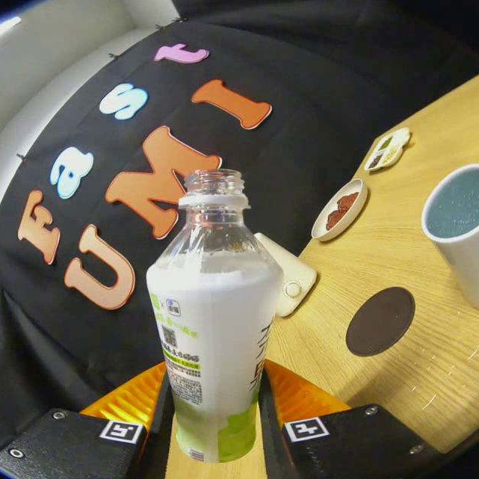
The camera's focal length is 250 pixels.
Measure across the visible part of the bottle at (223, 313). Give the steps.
Real size: about 4.7 cm
Opposite edges: (157, 326), (276, 304)
Apparent size = sqrt((276 - 157)^2 + (326 - 304)^2) = 121 px
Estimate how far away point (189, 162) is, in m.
0.710
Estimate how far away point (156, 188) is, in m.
0.726
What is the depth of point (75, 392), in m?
0.669
